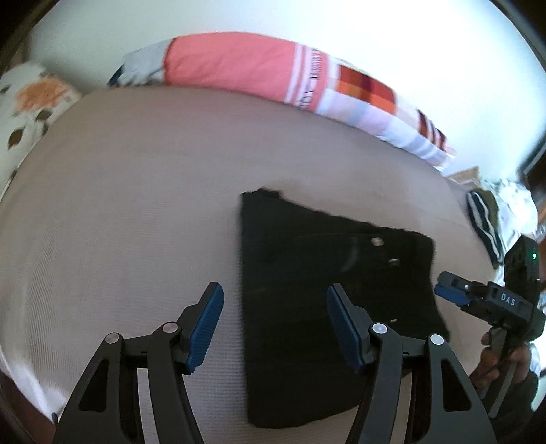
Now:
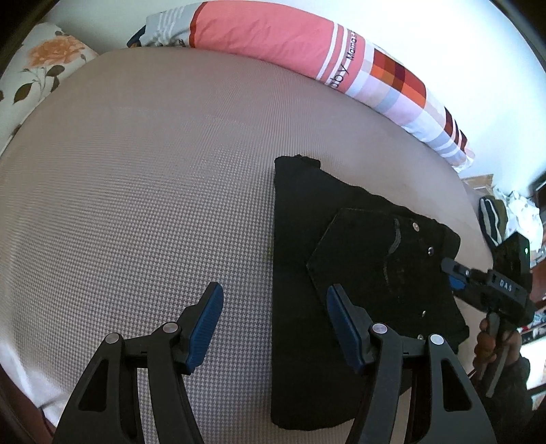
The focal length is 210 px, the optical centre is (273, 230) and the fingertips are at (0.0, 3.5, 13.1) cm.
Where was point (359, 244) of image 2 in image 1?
[319, 265]
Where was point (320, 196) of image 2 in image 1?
[281, 225]
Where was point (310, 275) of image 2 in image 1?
[280, 293]
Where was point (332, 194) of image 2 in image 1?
[293, 221]
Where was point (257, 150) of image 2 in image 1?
[224, 184]
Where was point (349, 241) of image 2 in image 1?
[309, 264]
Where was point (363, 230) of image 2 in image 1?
[322, 252]
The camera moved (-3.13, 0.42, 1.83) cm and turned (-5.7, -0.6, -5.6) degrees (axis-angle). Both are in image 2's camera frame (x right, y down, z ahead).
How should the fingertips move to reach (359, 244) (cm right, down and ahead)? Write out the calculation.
Match in image 1: (319, 265)
Lens distortion: too large to triangulate
Depth by eye ~ 17.5 cm
Right of the camera ~ 7.7 cm
Down from the camera ~ 1.2 cm
Offset = (right, down, depth) - fingertips = (7.7, 1.2, 17.5) - (0.0, 3.5, 13.1) = (7.7, -2.3, 4.4) cm
If I closed now, would that point be between the fingertips? no
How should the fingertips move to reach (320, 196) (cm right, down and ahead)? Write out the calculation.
Match in image 1: (281, 225)
Lens distortion: small
With the camera's turn undone = (281, 225) rotated by (5.7, 0.6, 5.6) degrees = (285, 205)
Disparity in x = 285 - 320 = -35 px
Pixels from centre = 285 - 273 = 12 px
Depth = (focal length * move right - pixels from centre * move ahead) / disparity = (210 * (-3.13) - 12 * 1.83) / (-35) = (-657.3 - 21.96) / (-35) = -679.26 / (-35) = 19.4 cm
Right of the camera ~ 4.5 cm
Down from the camera ~ -3.2 cm
Offset = (right, down, depth) - fingertips = (4.5, -3.2, 19.4) - (0.0, 3.5, 13.1) = (4.5, -6.7, 6.3) cm
If I closed now, would that point be between the fingertips? no
